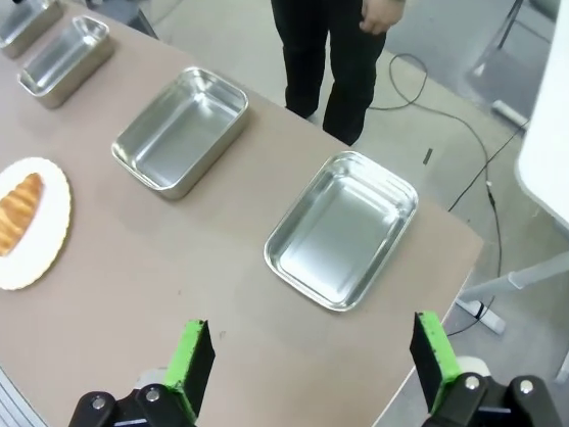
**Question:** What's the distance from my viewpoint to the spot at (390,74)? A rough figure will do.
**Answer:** 170cm

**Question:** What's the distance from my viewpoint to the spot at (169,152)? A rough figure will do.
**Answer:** 53cm

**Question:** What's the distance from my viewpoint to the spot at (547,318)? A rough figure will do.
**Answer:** 123cm

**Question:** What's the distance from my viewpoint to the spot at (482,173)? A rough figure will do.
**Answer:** 149cm

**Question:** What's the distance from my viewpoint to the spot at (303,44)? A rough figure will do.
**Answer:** 109cm

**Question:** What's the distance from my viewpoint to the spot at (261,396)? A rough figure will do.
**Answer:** 41cm

